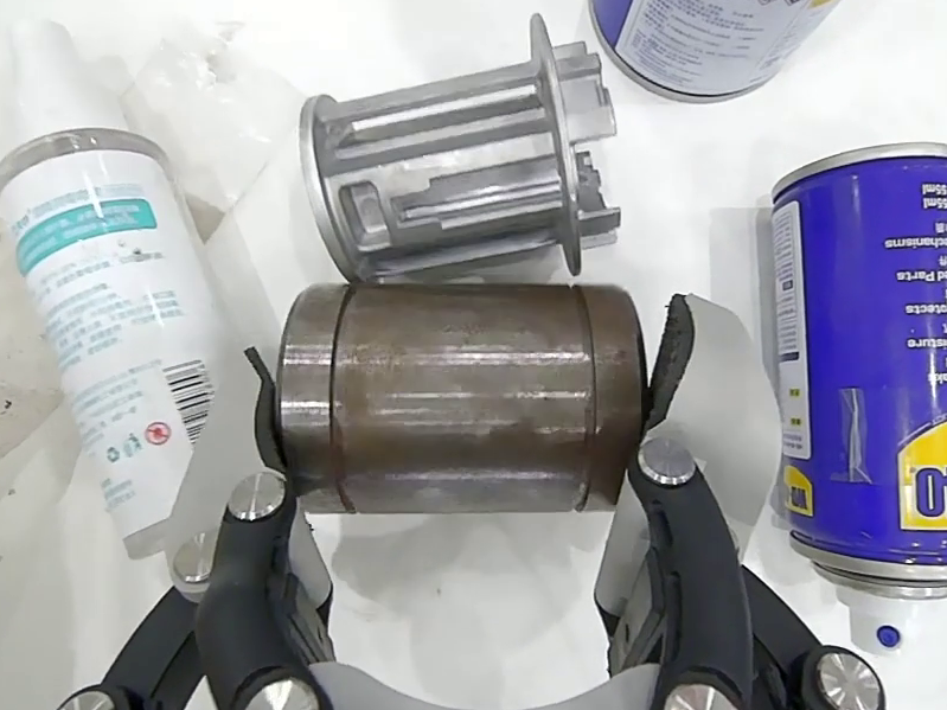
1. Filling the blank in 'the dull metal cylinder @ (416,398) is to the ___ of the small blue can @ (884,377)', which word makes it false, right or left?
right
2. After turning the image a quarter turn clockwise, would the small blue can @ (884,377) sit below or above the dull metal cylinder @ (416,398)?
below
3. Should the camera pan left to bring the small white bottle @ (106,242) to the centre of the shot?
yes
